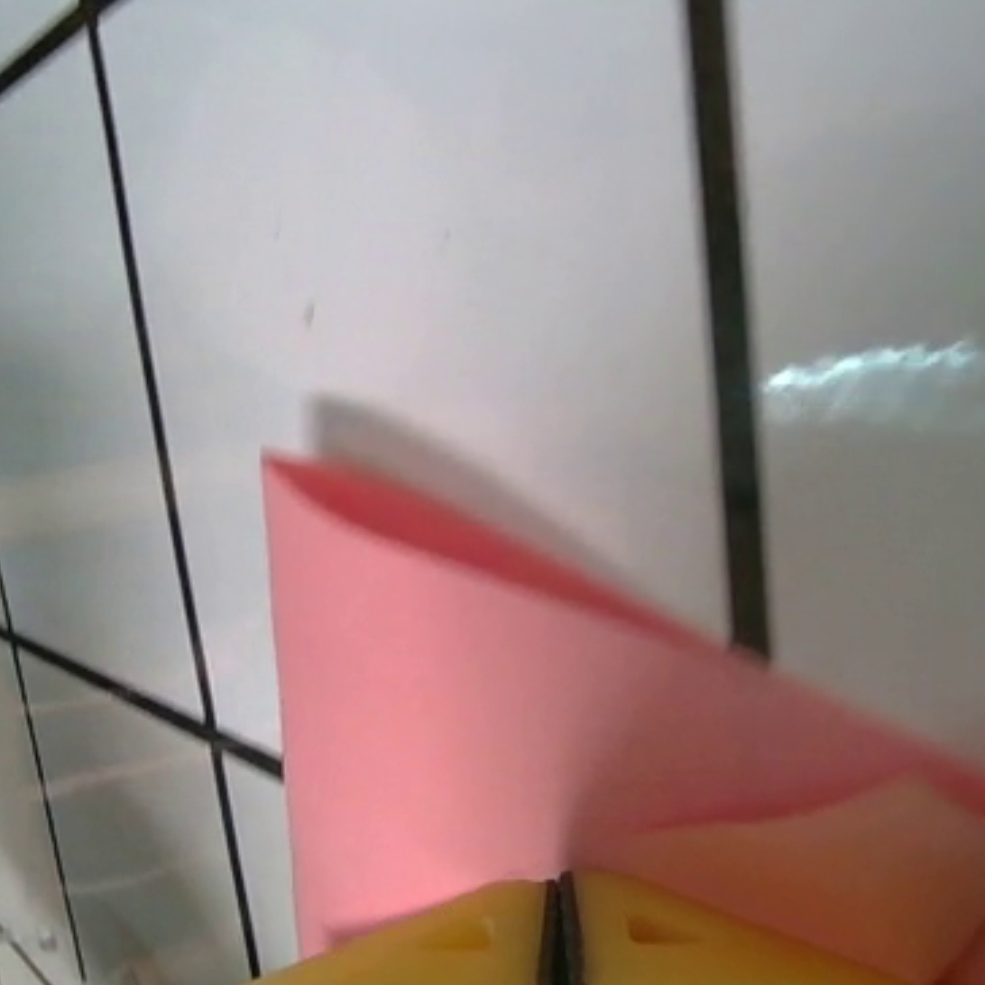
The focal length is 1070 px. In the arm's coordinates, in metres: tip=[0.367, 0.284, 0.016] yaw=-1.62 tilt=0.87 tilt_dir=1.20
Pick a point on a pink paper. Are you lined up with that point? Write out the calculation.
Pink paper: at (488, 715)
Going straight down, the gripper lands at: (602, 910)
Error right in the picture ~ -0.013 m
Error up in the picture ~ 0.016 m
Picture right, in the arm's axes = (cos(yaw), sin(yaw)) = (cos(-1.62), sin(-1.62)) = (-0.049, -0.999)
Picture up, in the arm's axes = (-sin(yaw), cos(yaw)) = (0.999, -0.049)
Move = error right * picture right + error up * picture up = -0.013 * (-0.049, -0.999) + 0.016 * (0.999, -0.049) = (0.017, 0.012) m
Target = tip + move = (0.367, 0.284) + (0.017, 0.012) = (0.384, 0.296) m
Length of the move = sqrt(0.017**2 + 0.012**2) = 0.021 m
Lined up (within 0.02 m)? 0.021 >= 0.02, so no
